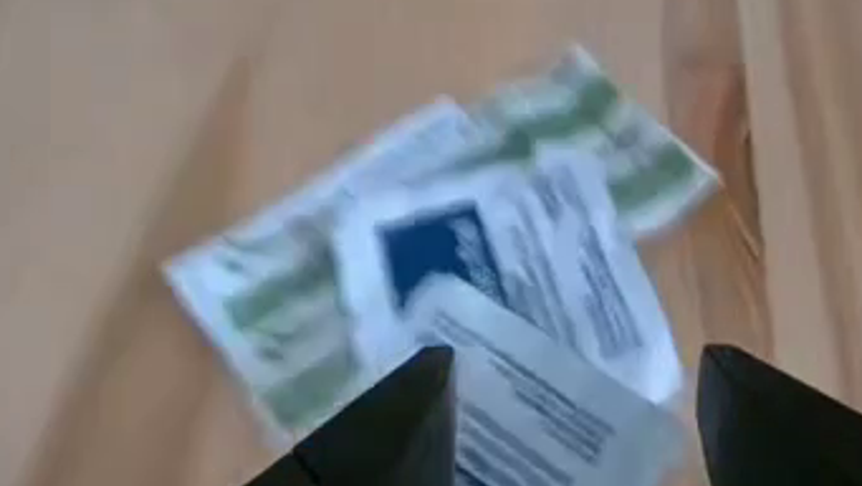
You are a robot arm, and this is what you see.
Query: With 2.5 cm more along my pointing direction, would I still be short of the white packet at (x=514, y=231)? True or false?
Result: true
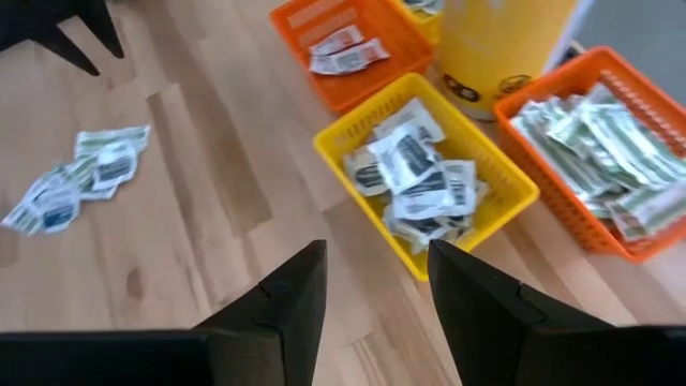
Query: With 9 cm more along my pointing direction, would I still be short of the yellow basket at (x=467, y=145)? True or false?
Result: true
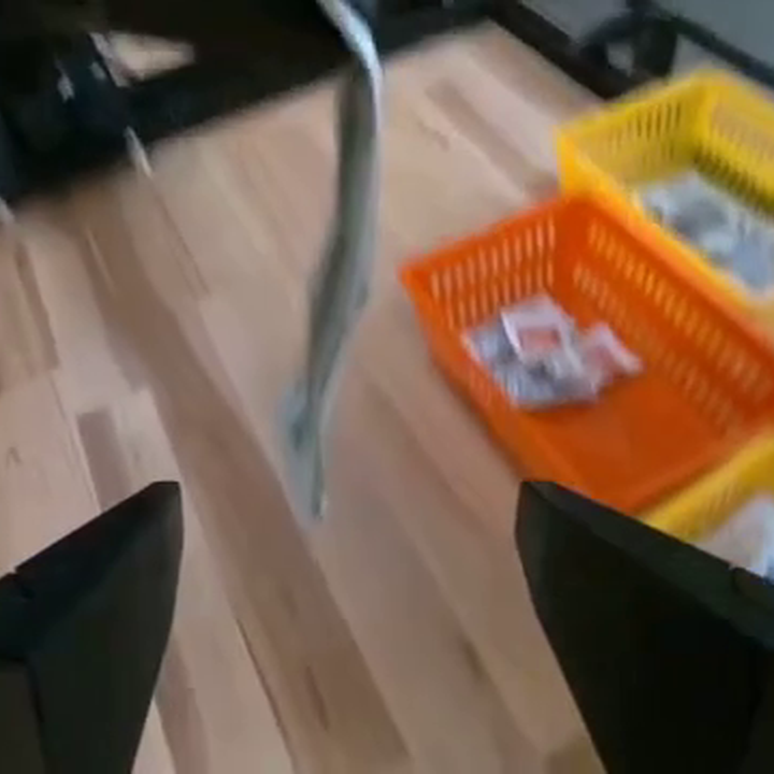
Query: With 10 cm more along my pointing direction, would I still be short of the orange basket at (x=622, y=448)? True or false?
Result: true
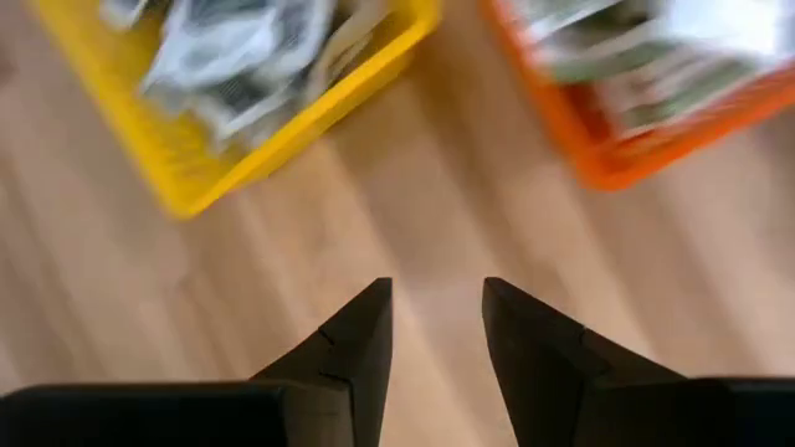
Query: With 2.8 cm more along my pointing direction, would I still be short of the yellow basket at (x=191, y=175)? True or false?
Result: true
